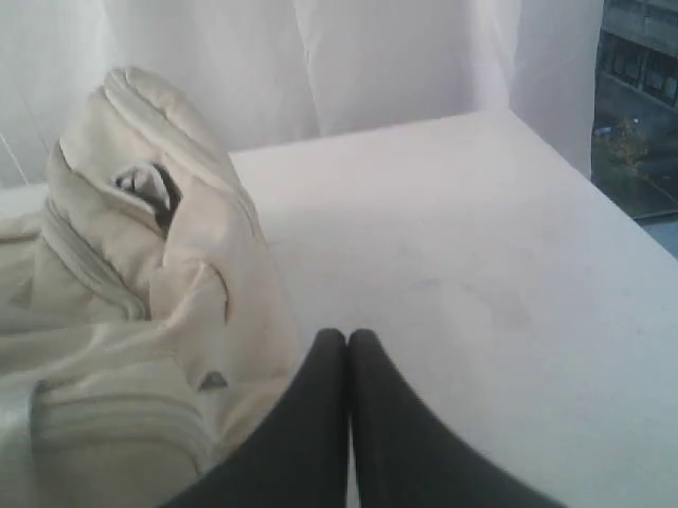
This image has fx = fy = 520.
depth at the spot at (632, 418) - 30 centimetres.
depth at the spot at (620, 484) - 27 centimetres.
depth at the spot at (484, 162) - 63 centimetres.
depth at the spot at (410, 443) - 7 centimetres.
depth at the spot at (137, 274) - 28 centimetres.
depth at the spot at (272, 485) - 6 centimetres.
